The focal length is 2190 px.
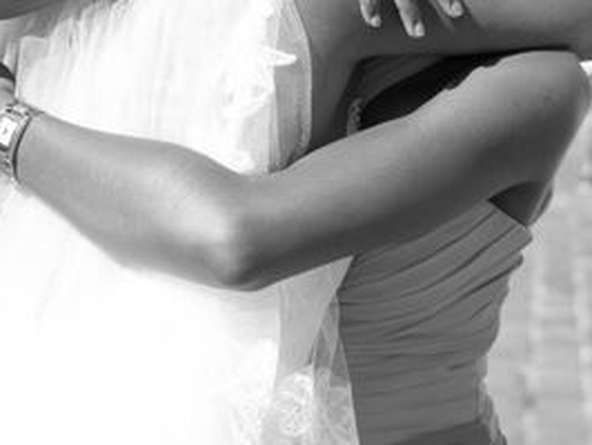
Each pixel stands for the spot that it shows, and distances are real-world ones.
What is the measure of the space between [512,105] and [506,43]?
73mm

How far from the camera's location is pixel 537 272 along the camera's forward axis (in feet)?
41.3

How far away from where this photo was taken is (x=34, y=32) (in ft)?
7.69

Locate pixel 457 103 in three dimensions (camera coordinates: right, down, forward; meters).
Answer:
(0.16, -0.12, 2.18)

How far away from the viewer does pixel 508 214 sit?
7.75 ft

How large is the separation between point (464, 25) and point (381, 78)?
123 mm

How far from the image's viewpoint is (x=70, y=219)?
2166 mm

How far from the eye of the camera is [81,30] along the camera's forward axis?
2.26 metres

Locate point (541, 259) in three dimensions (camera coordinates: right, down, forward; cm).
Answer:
(148, 22, 1326)

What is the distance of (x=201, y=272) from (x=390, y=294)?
0.29m

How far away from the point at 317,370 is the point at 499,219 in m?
0.28

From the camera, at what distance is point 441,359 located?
238 centimetres

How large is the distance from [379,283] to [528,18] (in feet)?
1.03

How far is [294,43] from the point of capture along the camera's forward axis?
83.2 inches

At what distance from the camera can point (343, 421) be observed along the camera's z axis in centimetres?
222

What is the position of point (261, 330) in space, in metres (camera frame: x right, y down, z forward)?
(-0.03, 0.11, 2.15)

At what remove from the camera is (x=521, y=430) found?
797 cm

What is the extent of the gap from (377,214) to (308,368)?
0.60ft
